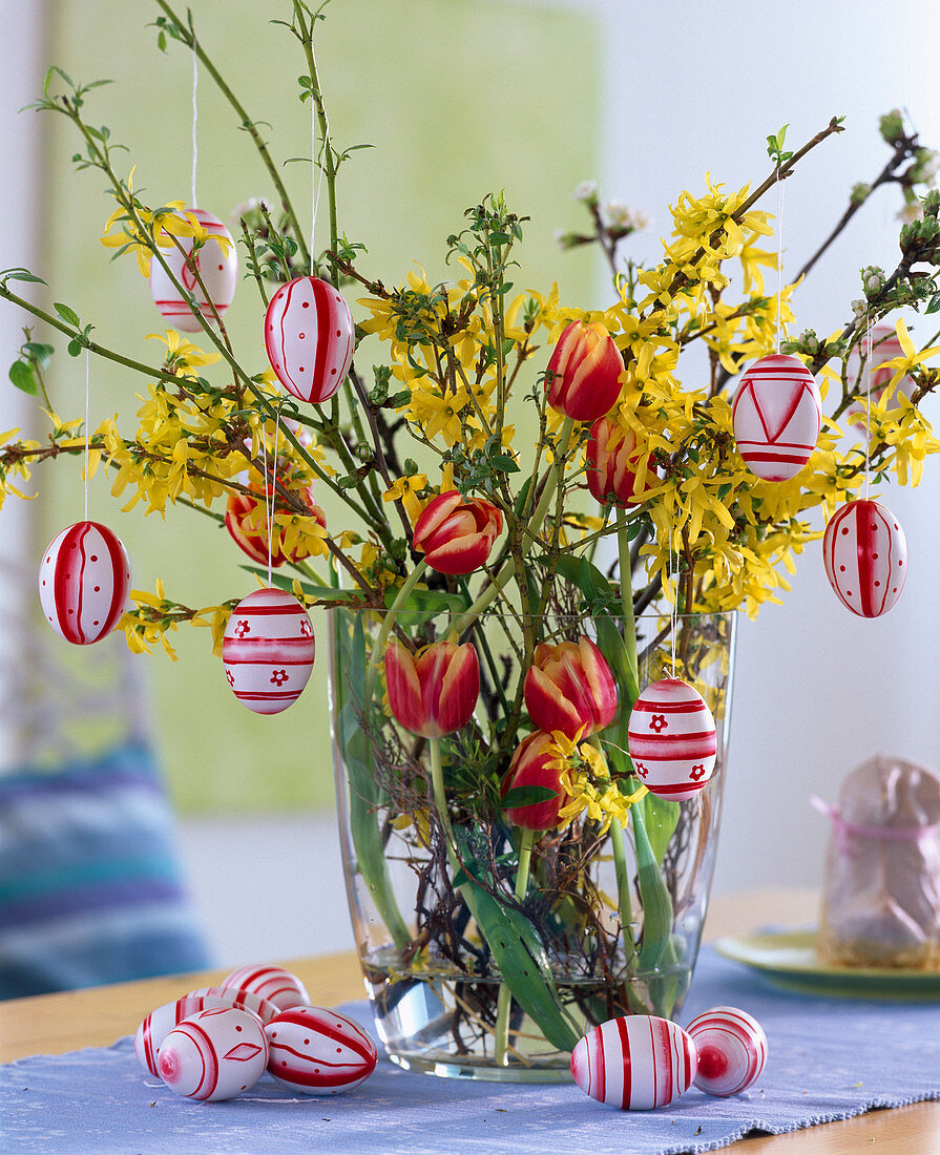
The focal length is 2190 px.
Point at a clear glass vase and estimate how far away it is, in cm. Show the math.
Location: (465, 864)
Endpoints: (503, 1078), (535, 622)
Size in the image = √((535 - 503)² + (1078 - 622)²) = 457 px
Physical size ≈ 23.0 cm
Depth = focal length × physical size / size in the image = 2190 × 23.0 / 457 = 110.2 cm
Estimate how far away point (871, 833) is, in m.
1.424
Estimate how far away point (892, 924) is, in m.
1.410
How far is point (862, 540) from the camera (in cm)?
107.2
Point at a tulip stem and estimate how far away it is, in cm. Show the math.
Location: (503, 983)
Endpoints: (499, 1066), (529, 831)
Size in the image = √((529 - 499)² + (1066 - 831)²) = 237 px
Physical size ≈ 11.8 cm
Depth = focal length × physical size / size in the image = 2190 × 11.8 / 237 = 109.0 cm
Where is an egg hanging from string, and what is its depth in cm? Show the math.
Location: (776, 417)
Endpoints: (774, 481), (779, 354)
Size in the image = √((779 - 774)² + (481 - 354)²) = 127 px
Physical size ≈ 5.9 cm
Depth = focal length × physical size / size in the image = 2190 × 5.9 / 127 = 101.7 cm
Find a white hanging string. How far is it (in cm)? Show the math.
Location: (779, 256)
Endpoints: (777, 164), (777, 354)
Size in the image = 354 - 164 = 190 px
Physical size ≈ 9.2 cm
Depth = focal length × physical size / size in the image = 2190 × 9.2 / 190 = 106.0 cm
